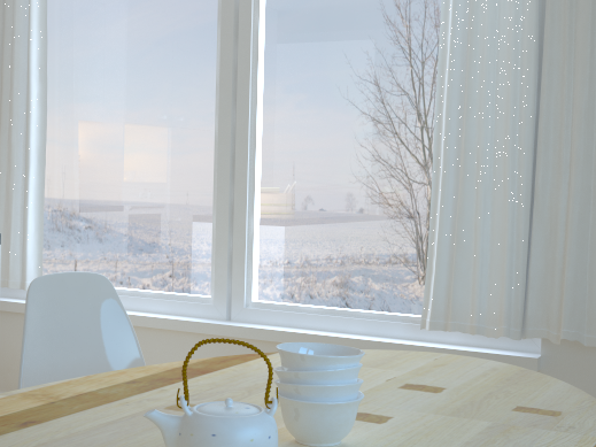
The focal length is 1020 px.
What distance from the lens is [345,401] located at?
1672 millimetres

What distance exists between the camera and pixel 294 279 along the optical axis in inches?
171

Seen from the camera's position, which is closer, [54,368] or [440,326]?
[54,368]

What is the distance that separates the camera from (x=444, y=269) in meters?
3.85

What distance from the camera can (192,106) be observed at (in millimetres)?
4535

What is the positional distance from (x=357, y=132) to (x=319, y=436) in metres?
2.62

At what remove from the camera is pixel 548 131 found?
12.1 feet

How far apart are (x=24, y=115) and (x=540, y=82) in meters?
2.43

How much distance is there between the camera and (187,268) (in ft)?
15.0

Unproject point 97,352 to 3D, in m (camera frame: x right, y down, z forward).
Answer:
(-0.55, 0.35, 2.78)

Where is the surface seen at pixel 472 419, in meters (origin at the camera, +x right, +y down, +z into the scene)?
(0.33, 0.37, 1.94)

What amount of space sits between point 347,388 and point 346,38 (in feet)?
8.93

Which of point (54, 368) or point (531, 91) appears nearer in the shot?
point (54, 368)

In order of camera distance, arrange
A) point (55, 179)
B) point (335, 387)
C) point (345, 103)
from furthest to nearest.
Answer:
point (55, 179) → point (345, 103) → point (335, 387)

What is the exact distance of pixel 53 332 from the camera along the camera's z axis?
2699 millimetres

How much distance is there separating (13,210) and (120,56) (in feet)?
2.91

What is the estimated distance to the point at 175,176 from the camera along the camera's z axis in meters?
4.59

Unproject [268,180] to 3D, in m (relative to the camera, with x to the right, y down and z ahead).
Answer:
(-0.13, -0.18, 4.38)

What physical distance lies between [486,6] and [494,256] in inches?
36.0

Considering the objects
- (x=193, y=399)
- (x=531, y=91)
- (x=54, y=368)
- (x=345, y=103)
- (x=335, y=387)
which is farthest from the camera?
(x=345, y=103)

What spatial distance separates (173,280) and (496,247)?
61.5 inches

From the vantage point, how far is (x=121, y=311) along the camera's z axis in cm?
284
